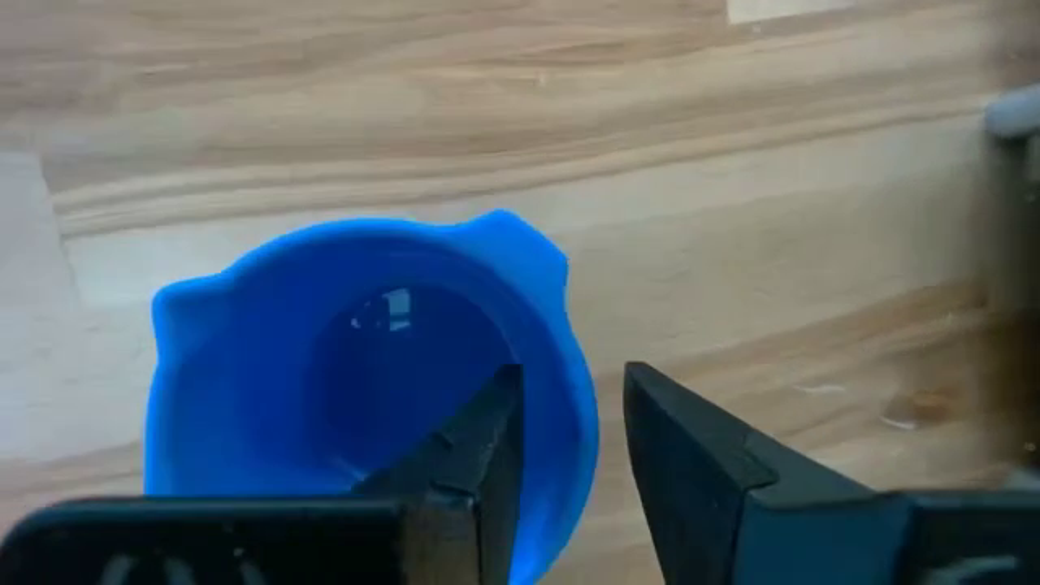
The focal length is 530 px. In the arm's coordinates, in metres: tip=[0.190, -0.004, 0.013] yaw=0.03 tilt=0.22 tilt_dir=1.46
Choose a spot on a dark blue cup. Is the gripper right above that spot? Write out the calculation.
Dark blue cup: pixel (366, 374)
Where the gripper would land: (580, 384)
Error right in the picture ~ -0.049 m
Error up in the picture ~ -0.003 m
Picture right, in the arm's axes = (cos(yaw), sin(yaw)) = (cos(0.03), sin(0.03)) = (1.000, 0.030)
Picture up, in the arm's axes = (-sin(yaw), cos(yaw)) = (-0.030, 1.000)
Move = error right * picture right + error up * picture up = -0.049 * (1.000, 0.030) + (-0.003) * (-0.030, 1.000) = (-0.049, -0.004) m
Goal = tip + move = (0.190, -0.004) + (-0.049, -0.004) = (0.141, -0.008) m
Length of the move = sqrt((-0.049)**2 + (-0.004)**2) = 0.049 m
Lined up (within 0.02 m)? 0.049 >= 0.02, so no
